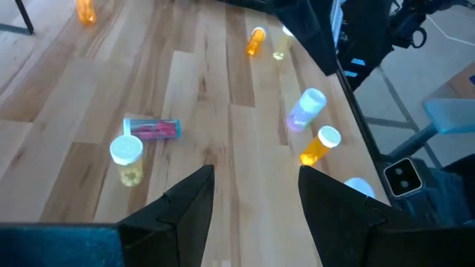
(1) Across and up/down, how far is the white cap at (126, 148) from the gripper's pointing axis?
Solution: 110 mm left; 28 mm down
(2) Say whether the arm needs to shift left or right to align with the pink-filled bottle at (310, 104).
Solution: Right
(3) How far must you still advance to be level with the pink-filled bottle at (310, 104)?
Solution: 222 mm
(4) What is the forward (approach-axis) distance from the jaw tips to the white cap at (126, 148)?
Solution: 98 mm
